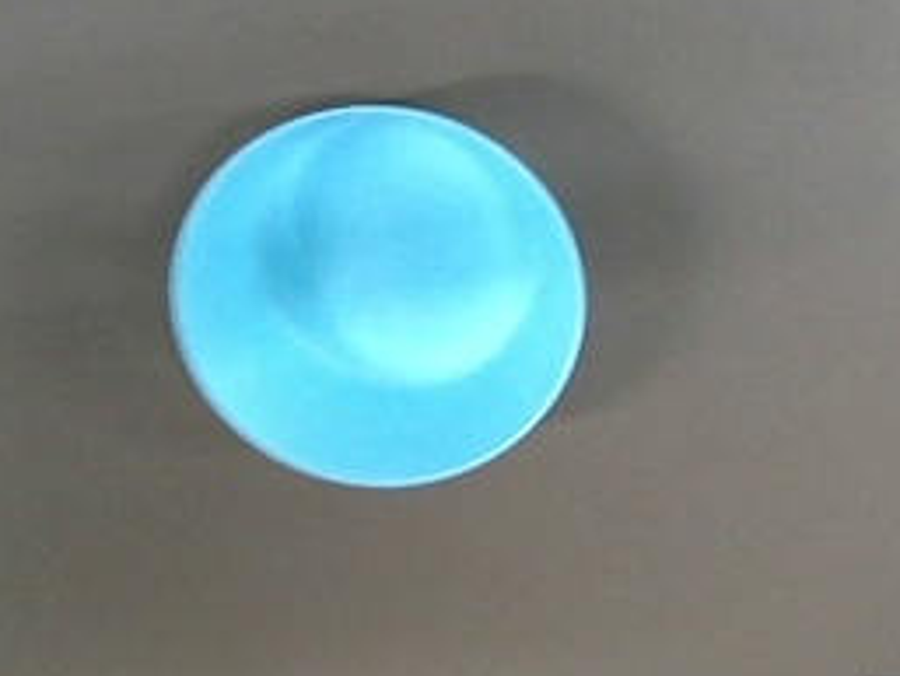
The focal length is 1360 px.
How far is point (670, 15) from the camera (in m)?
0.414
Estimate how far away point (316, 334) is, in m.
0.444
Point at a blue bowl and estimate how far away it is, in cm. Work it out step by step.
Position in the image: (379, 278)
Opposite edges: (169, 297), (583, 297)
Size in the image = 583 - 169 = 414 px
Physical size ≈ 12.3 cm
Depth = focal length * physical size / size in the image = 1360 * 12.3 / 414 = 40.4 cm
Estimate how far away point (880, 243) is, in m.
0.436
